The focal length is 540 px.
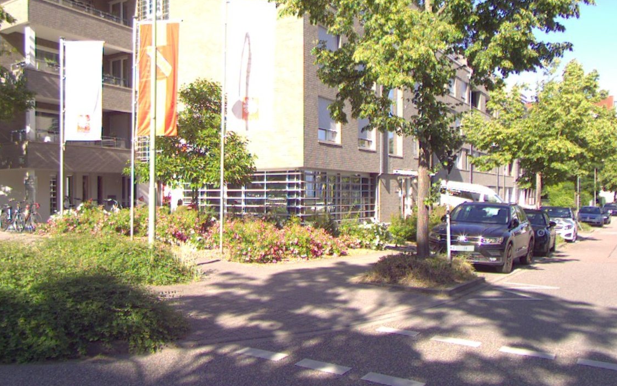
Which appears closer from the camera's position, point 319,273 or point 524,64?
point 524,64

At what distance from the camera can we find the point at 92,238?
9.72 metres

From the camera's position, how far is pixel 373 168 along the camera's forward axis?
1107 inches

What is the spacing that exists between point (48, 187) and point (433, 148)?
65.5 feet

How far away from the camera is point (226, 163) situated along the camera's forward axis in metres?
15.6

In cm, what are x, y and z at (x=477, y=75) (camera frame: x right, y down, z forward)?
(330, -224, 1127)

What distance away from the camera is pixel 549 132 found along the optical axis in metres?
23.2

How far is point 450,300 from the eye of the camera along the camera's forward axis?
8.65 m

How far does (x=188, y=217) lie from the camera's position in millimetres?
14834

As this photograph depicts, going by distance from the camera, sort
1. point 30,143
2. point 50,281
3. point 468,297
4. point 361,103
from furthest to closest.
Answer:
1. point 30,143
2. point 361,103
3. point 468,297
4. point 50,281

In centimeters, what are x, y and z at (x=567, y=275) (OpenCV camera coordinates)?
(551, 171, 1248)

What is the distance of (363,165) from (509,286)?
16410 mm

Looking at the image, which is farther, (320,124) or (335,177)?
(335,177)

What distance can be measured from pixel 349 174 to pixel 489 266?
13227 millimetres

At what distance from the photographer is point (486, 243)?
42.6ft

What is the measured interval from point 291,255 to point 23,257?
24.8 feet

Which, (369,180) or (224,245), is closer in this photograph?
(224,245)

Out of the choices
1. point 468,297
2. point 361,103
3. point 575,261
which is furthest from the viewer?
point 575,261

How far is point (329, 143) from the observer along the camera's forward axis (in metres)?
23.5

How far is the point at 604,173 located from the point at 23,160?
7613 centimetres

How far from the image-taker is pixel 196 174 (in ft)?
51.3

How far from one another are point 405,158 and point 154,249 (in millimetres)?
23920

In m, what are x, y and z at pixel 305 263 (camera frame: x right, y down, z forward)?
(-0.08, 1.43, 11.44)
